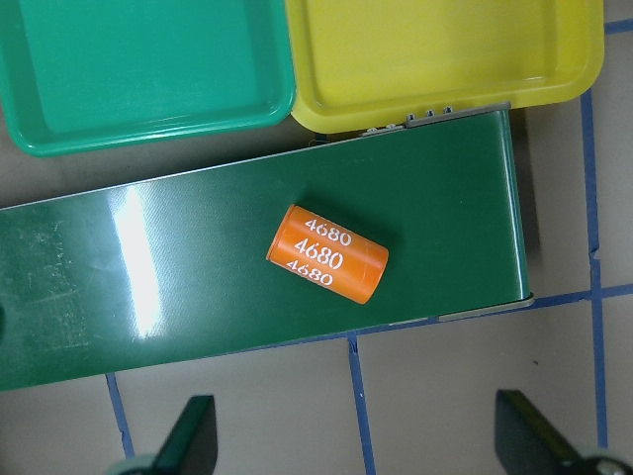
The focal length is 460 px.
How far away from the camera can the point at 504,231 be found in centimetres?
35.8

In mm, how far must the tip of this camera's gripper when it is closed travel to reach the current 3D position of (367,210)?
214

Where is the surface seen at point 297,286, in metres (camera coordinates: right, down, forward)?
(-0.017, 0.039, 0.368)

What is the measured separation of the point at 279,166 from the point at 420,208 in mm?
114

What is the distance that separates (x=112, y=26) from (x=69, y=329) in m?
0.260

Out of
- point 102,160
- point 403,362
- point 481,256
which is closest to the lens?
point 481,256

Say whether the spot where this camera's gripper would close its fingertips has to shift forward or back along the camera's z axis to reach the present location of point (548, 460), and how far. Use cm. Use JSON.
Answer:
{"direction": "back", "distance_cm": 4.9}

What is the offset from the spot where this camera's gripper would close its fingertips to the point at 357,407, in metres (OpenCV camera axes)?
(0.028, 0.113, 0.304)

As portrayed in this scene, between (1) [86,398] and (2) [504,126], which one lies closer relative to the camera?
(2) [504,126]

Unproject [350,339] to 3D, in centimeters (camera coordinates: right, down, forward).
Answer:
(3.1, 10.0, 45.1)

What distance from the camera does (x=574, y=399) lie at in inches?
18.16

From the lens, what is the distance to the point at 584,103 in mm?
407

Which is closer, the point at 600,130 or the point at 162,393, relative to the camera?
the point at 600,130

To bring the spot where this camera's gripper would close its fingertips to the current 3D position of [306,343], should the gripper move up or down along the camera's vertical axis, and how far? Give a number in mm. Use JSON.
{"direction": "down", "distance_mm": 47}

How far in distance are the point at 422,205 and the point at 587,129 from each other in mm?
185

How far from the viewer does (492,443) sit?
18.63 inches

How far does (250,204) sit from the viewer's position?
0.358 meters

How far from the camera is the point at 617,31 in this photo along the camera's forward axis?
1.298 ft

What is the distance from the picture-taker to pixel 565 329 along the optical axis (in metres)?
0.447

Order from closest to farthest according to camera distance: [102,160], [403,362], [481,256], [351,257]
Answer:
[351,257]
[481,256]
[102,160]
[403,362]

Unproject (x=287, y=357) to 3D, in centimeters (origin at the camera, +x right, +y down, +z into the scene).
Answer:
(-3.1, 11.9, 45.6)

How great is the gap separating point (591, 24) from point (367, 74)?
18.5cm

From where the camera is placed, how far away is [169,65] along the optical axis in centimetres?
40.2

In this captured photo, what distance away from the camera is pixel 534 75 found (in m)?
0.402

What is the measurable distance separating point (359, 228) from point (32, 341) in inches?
11.26

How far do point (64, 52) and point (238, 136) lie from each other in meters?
0.167

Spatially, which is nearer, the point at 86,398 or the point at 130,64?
the point at 130,64
